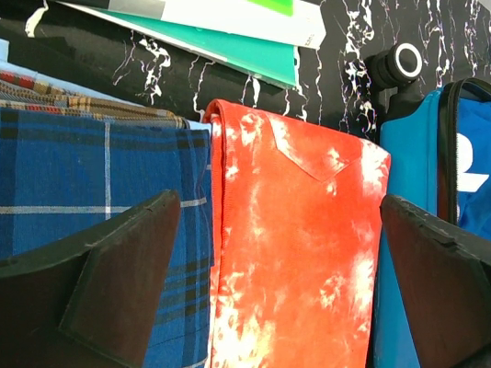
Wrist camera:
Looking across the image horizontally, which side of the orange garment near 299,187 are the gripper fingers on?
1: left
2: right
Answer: 1
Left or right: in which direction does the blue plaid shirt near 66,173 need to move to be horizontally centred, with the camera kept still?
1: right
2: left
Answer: 1
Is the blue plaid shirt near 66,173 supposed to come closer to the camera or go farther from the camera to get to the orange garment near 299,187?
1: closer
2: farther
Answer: 2
